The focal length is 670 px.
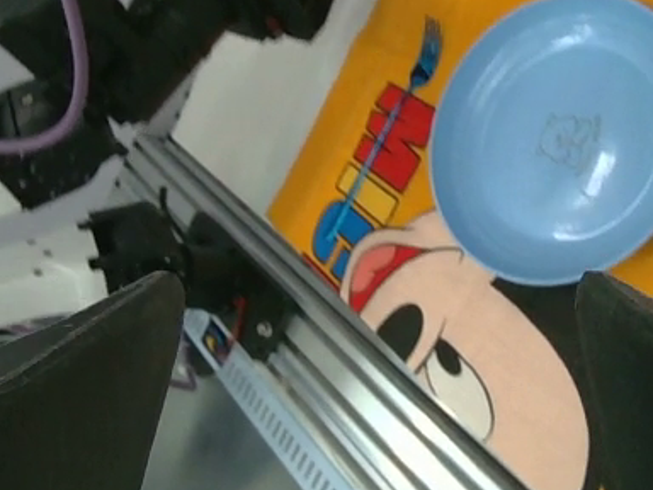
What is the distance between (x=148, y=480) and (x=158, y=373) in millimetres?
662

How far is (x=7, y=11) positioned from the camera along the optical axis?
406 millimetres

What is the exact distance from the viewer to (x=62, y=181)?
475mm

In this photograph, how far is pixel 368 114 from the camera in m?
0.590

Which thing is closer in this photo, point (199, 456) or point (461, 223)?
point (461, 223)

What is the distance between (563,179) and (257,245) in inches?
13.01

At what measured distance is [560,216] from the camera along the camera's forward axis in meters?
0.436

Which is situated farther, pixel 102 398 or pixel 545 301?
pixel 545 301

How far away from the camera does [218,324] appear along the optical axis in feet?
2.304

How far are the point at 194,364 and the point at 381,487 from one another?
27.5cm

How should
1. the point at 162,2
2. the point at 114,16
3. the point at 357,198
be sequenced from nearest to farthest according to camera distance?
the point at 114,16 → the point at 162,2 → the point at 357,198

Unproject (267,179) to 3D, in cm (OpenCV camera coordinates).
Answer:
(-5.8, -6.7, 68.5)

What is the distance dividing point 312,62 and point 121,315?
0.573 m

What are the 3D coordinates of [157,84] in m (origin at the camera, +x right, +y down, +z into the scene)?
(-0.116, -0.112, 0.467)

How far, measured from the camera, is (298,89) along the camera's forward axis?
0.669m

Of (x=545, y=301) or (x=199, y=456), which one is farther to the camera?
(x=199, y=456)

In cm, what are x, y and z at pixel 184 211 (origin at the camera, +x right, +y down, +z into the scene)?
(-16.0, -3.9, 78.2)

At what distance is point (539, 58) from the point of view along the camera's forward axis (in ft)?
1.510

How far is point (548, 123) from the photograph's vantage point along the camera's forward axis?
452 mm

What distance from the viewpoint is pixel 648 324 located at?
4.25 inches

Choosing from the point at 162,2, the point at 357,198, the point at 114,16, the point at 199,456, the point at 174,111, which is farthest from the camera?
the point at 174,111

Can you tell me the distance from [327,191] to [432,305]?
0.162 meters

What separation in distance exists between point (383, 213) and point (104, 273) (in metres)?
0.234
